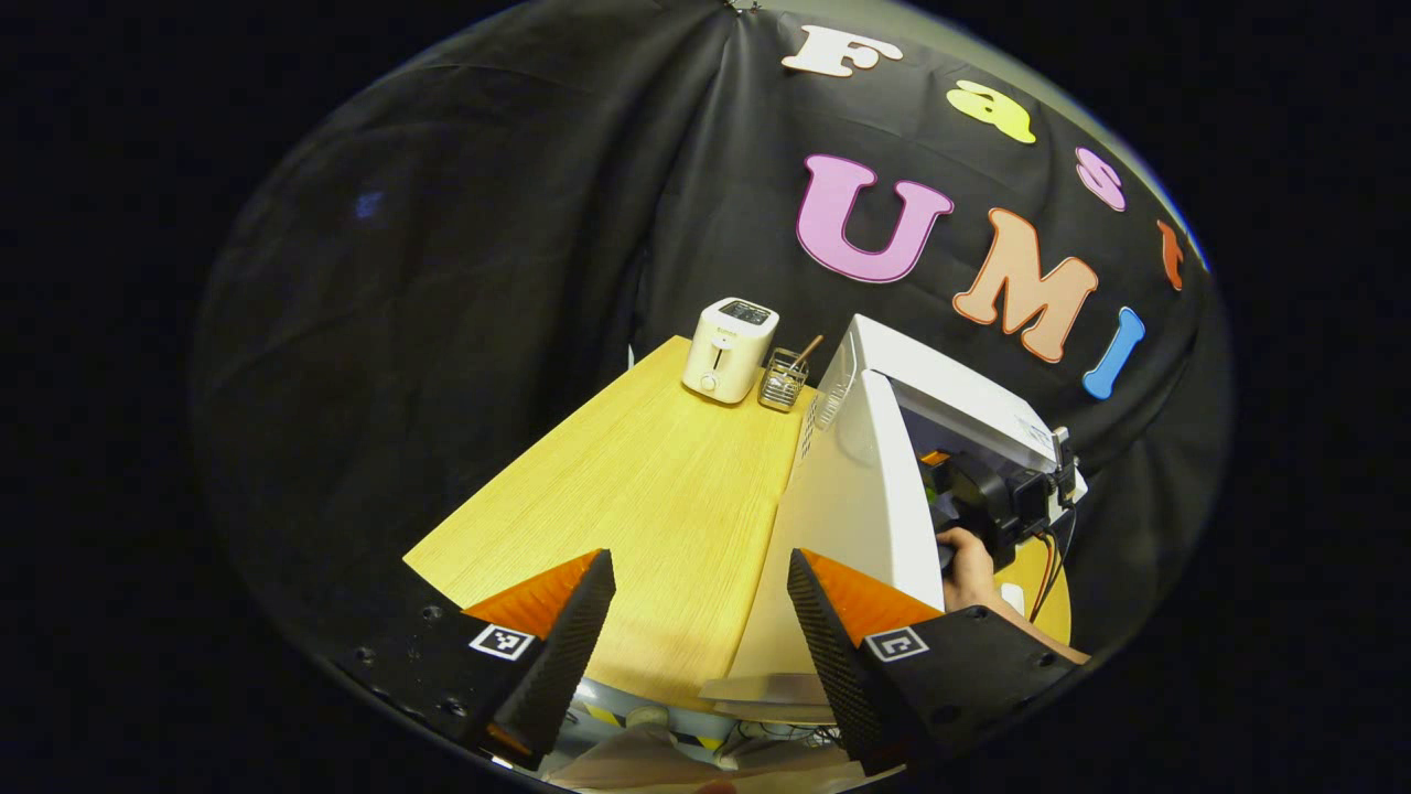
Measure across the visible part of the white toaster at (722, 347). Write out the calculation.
Actual size ≈ 12.3 cm
Endpoints: (694, 337), (761, 362)
Size in the image = √((761 - 694)² + (362 - 337)²) = 72 px
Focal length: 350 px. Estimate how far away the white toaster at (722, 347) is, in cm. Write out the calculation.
Distance from the camera = focal length × actual size / size in the image = 350 × 12.3 / 72 = 59.8 cm
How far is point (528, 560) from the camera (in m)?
0.283
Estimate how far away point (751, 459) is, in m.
0.512
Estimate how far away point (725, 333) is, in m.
0.558
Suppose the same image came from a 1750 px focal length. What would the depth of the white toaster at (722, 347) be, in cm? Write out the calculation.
Distance from the camera = focal length × actual size / size in the image = 1750 × 12.3 / 72 = 299.0 cm
